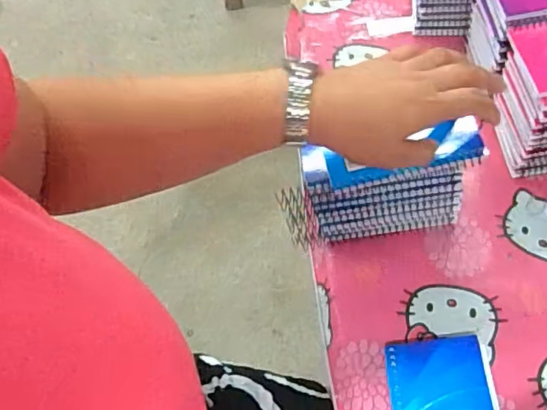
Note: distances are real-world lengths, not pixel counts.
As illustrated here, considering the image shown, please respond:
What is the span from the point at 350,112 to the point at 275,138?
5.6 cm

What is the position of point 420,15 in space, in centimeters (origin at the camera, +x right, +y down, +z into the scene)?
(17.1, -22.0, 62.8)

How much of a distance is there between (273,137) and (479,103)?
151mm

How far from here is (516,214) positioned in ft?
1.66

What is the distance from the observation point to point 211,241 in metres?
1.40

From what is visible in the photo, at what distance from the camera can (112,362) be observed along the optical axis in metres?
0.24

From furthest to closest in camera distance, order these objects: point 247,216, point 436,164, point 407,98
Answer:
point 247,216 > point 436,164 > point 407,98

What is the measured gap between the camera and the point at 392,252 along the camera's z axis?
0.51 m

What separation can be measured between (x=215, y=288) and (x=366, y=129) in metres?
1.01

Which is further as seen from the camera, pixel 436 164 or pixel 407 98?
pixel 436 164

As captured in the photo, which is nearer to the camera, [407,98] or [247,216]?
[407,98]

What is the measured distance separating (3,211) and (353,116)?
0.22 metres

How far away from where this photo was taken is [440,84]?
0.39 meters

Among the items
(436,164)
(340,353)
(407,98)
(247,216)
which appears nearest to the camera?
(407,98)

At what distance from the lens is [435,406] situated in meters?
0.42

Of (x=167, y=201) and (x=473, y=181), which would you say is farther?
(x=167, y=201)

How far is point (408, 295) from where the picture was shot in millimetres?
485

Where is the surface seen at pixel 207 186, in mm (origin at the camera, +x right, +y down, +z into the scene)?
(-159, -47, 1449)

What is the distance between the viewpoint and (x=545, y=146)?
49.1 cm

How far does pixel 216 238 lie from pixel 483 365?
3.319ft

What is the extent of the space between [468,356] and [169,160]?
0.942ft

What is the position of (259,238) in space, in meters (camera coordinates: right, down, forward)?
(-0.028, 0.081, 1.355)

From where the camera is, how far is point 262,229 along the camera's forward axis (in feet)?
4.46
